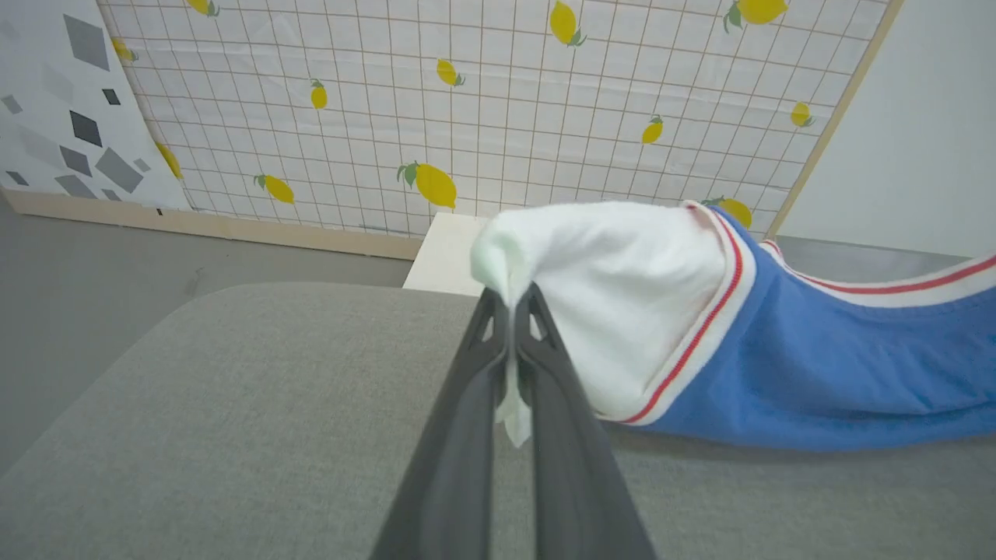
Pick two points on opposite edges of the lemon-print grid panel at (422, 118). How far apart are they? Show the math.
Real size: about 124.3 cm
Edge pixels: (147, 118), (829, 118)
Size in pixels = 829 - 147 = 682 px
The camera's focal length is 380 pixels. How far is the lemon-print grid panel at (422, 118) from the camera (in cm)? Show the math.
Depth = focal length * real size / size in pixels = 380 * 124.3 / 682 = 69.3 cm
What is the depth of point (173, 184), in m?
0.806
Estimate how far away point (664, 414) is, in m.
0.166
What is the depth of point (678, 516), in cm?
17.2
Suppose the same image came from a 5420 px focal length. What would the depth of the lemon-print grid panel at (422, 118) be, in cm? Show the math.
Depth = focal length * real size / size in pixels = 5420 * 124.3 / 682 = 987.8 cm
